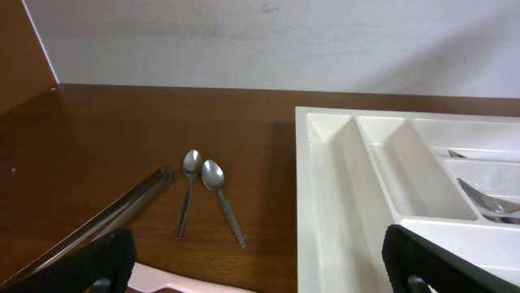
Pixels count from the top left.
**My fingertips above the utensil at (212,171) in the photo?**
Nope.

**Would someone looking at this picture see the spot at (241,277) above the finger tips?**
Nope.

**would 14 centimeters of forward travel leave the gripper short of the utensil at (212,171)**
yep

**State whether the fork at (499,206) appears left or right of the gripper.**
Right, as far as I can tell.

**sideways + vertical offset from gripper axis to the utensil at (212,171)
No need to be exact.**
Shift 6 centimeters to the left and 11 centimeters down.

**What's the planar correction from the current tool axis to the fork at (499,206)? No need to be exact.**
To line the gripper up with the fork at (499,206) in its own frame, it should move 29 centimeters to the right and 13 centimeters down.

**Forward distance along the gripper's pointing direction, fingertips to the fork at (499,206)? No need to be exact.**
Looks like 19 centimeters.

